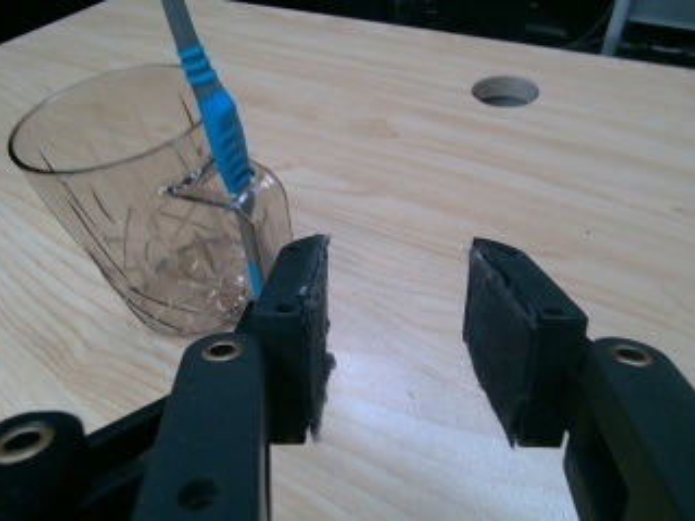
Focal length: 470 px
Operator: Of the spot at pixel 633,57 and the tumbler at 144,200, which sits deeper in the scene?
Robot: spot at pixel 633,57
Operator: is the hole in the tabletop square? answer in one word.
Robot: round
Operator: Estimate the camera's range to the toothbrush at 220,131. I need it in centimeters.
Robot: 14
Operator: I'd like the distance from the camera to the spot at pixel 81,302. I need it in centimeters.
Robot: 25
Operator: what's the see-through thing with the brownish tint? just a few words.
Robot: a glass tumbler or mug
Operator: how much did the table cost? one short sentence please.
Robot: i can't tell the table's price from a photo.
